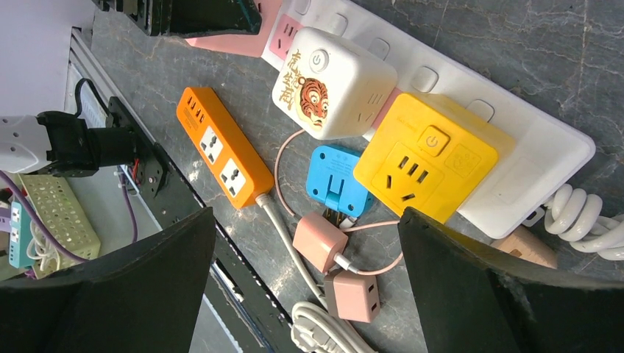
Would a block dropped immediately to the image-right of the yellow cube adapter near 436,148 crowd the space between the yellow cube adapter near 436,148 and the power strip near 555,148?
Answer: yes
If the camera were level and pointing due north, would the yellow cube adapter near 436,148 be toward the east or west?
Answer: east
